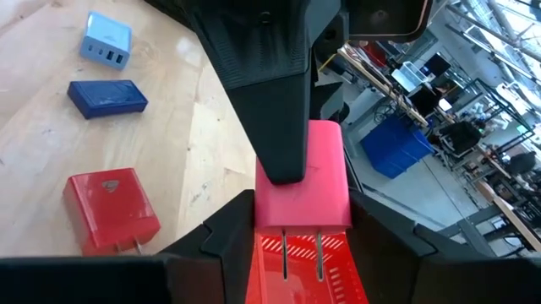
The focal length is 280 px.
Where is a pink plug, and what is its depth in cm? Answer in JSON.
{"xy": [301, 208], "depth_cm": 8.7}
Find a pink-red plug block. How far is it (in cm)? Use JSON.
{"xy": [113, 218], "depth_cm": 18.1}
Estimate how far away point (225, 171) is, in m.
0.32
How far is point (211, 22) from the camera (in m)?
0.09
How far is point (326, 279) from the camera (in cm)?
30.4
